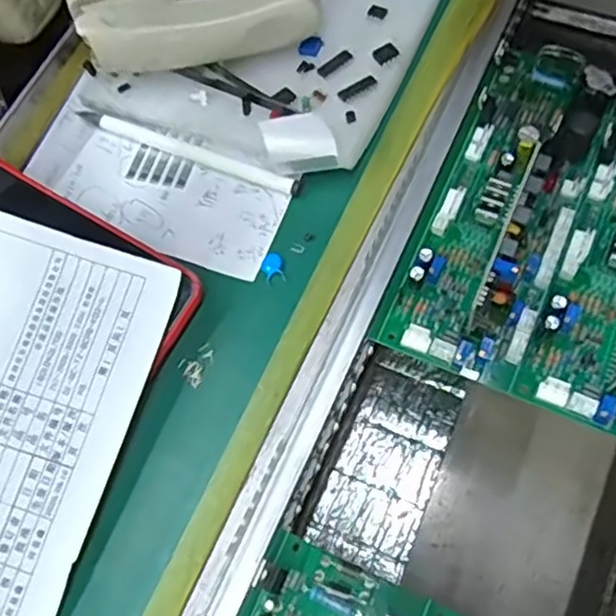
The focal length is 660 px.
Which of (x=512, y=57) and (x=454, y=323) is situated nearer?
(x=454, y=323)

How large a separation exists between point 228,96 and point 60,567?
225mm

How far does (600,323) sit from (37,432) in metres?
0.242

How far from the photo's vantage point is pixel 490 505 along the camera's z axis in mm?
368

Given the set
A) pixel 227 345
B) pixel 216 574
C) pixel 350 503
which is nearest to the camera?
pixel 216 574

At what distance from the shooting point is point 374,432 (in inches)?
14.87

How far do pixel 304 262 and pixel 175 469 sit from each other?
106mm

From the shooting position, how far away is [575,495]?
367 mm

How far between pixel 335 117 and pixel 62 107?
0.486ft

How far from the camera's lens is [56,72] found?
34.8 cm

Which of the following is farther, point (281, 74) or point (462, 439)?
point (462, 439)

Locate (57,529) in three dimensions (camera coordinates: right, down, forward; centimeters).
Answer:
(-9.9, 8.8, 25.9)

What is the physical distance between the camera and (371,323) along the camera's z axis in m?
0.299

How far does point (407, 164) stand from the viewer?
0.307 m

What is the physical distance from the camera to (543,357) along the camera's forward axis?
28.4 centimetres

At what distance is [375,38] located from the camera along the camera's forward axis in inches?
13.06

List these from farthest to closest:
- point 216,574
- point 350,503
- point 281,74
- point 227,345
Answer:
point 350,503 > point 281,74 > point 227,345 > point 216,574

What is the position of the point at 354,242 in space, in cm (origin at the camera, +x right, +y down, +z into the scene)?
(2.1, -2.9, 29.3)

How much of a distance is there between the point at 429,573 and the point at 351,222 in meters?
0.195

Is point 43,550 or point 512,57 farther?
point 512,57

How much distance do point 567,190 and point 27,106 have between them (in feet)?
0.888

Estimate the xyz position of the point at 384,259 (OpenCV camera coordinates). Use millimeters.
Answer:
(35, -22, 301)

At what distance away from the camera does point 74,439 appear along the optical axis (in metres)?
0.268
